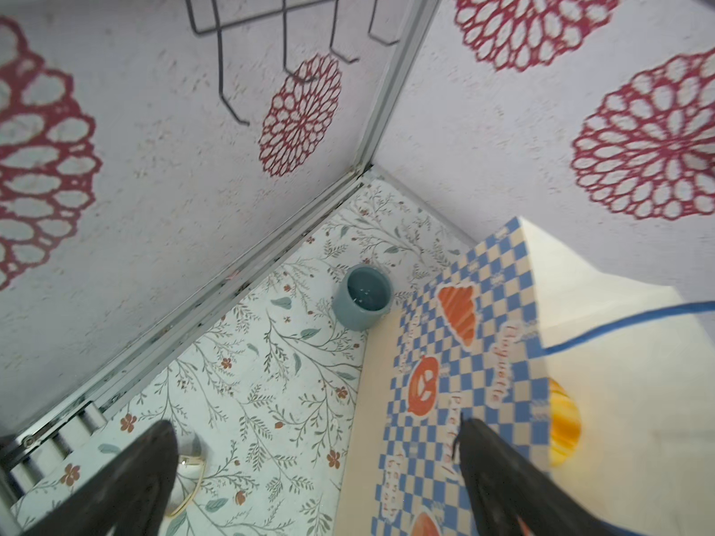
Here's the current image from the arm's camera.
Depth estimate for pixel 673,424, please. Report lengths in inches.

10 inches

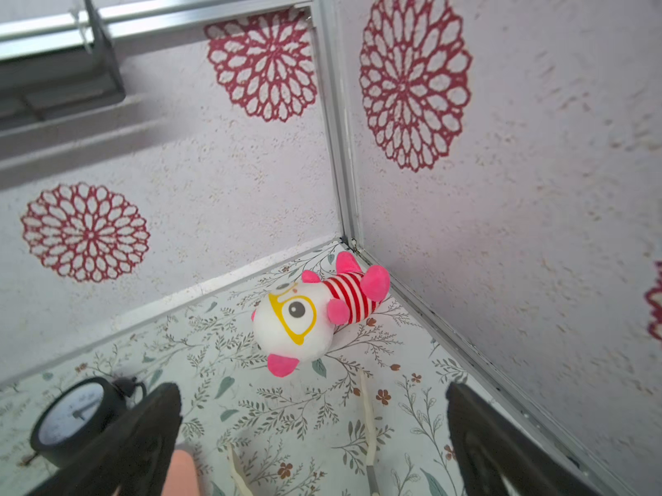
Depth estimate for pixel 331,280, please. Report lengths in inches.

16 inches

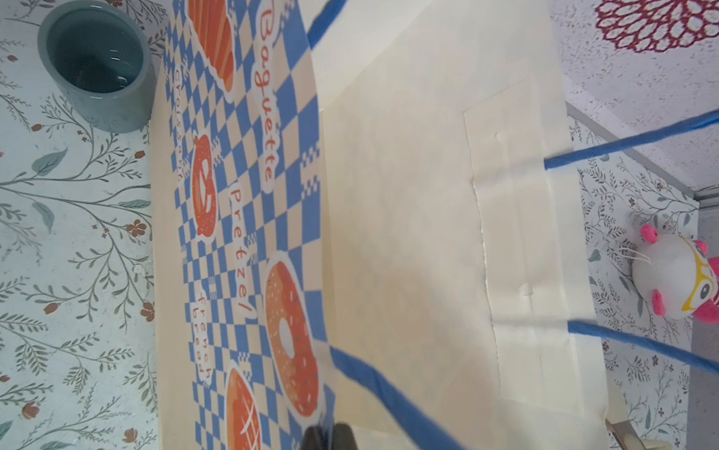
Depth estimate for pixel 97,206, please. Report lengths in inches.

12 inches

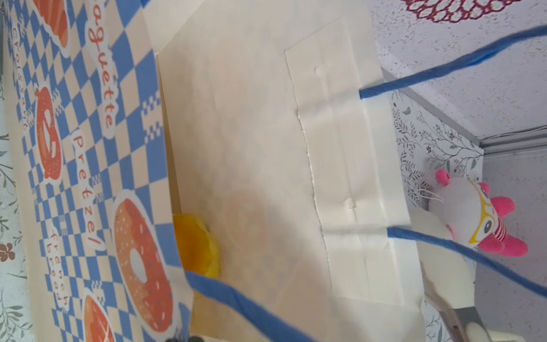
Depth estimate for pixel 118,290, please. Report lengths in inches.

4 inches

